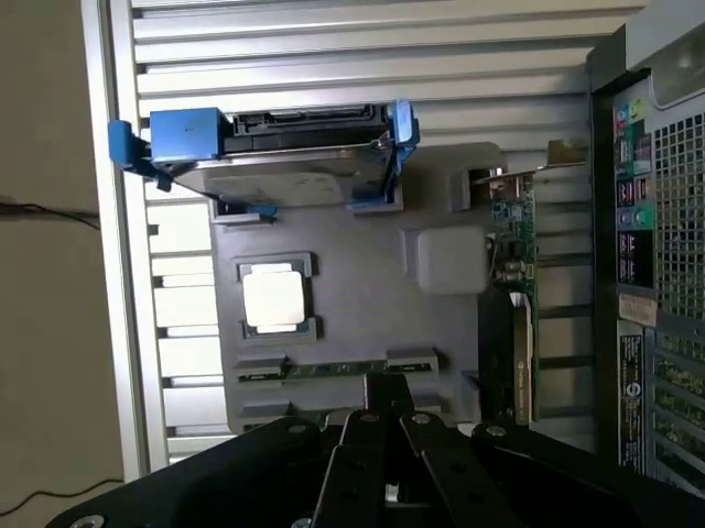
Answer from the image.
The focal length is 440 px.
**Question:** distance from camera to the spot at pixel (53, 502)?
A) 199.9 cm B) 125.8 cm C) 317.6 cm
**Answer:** B)

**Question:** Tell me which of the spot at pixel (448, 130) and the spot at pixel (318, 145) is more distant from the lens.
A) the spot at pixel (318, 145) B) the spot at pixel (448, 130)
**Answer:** B)

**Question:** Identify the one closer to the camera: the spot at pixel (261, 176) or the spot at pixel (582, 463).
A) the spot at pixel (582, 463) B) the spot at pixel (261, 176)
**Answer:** A)

